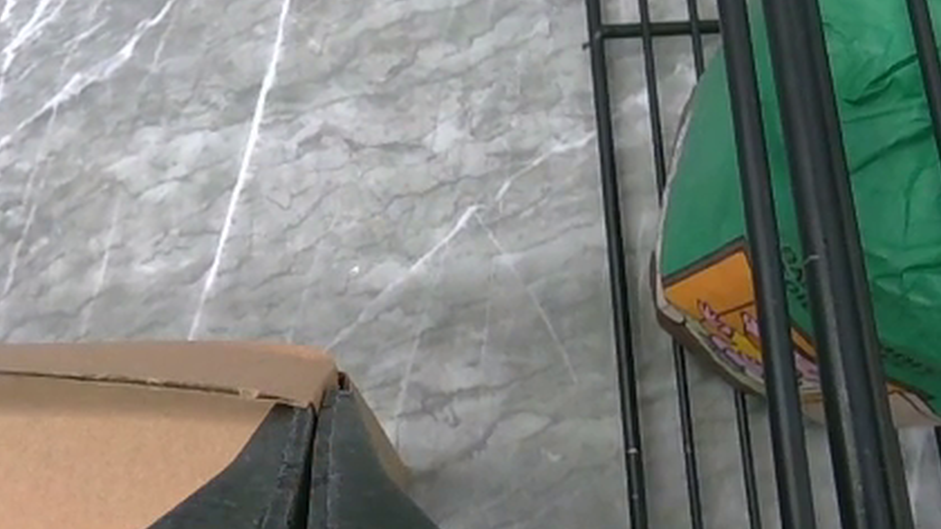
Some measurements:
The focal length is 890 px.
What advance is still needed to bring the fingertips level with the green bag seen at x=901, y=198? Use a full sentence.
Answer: Along the tool axis, the green bag seen at x=901, y=198 sits beyond the tool tip by 3.5 cm.
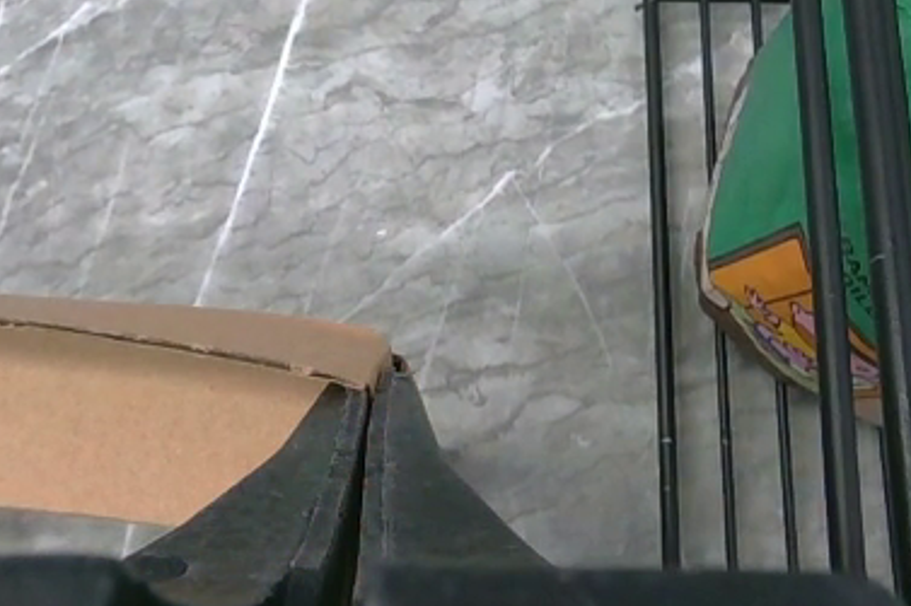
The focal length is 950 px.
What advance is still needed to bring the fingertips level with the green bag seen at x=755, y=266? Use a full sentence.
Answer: Along the tool axis, the green bag seen at x=755, y=266 sits beyond the tool tip by 6.4 cm.
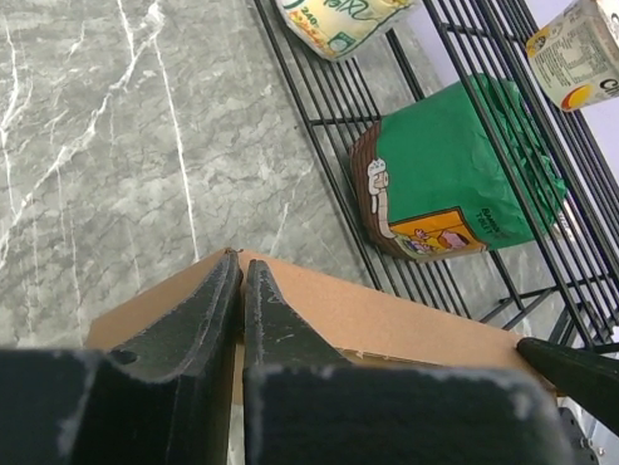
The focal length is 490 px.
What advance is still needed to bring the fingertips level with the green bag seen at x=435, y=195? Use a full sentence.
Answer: Along the tool axis, the green bag seen at x=435, y=195 sits beyond the tool tip by 14.3 cm.
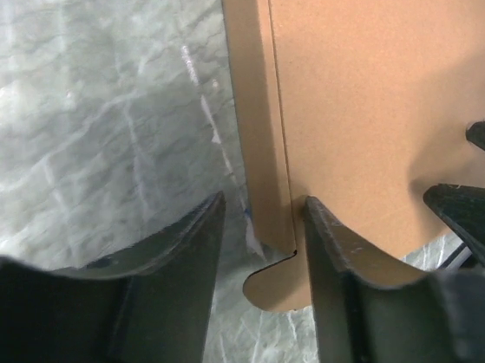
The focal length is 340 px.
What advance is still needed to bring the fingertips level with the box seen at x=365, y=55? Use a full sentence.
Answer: Along the tool axis, the box seen at x=365, y=55 sits beyond the tool tip by 6.2 cm.
